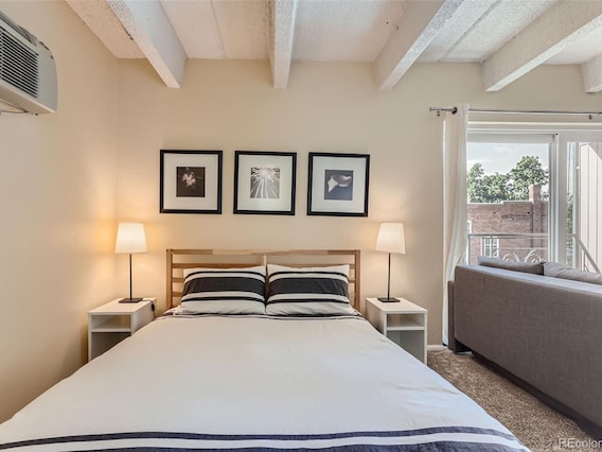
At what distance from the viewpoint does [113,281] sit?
8.88ft

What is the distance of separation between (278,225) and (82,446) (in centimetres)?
211

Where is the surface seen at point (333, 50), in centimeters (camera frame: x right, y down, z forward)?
(27, -149, 269)

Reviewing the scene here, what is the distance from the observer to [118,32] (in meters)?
2.33

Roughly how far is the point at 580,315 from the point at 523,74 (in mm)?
2075

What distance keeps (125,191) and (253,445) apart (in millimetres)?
2501

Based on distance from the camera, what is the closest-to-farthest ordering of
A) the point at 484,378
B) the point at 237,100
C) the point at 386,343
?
the point at 386,343
the point at 484,378
the point at 237,100

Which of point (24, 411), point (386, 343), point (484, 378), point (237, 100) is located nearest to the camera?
point (24, 411)

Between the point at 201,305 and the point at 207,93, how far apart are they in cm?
183

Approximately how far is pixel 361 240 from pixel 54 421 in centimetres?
240

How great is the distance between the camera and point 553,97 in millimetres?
3053

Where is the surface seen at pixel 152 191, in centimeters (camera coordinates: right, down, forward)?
(-133, -31, 275)

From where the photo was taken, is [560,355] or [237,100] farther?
[237,100]

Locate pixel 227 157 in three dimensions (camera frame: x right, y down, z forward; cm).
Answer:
(-66, -61, 279)

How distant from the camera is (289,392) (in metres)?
1.20

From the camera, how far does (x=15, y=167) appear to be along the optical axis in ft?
5.37

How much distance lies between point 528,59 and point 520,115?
2.20ft

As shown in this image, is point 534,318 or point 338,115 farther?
point 338,115

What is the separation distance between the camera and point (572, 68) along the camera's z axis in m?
3.06

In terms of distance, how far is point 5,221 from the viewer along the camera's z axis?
157 centimetres

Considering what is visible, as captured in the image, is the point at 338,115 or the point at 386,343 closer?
the point at 386,343

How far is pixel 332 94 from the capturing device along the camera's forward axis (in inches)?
113

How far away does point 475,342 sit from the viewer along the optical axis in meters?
2.54
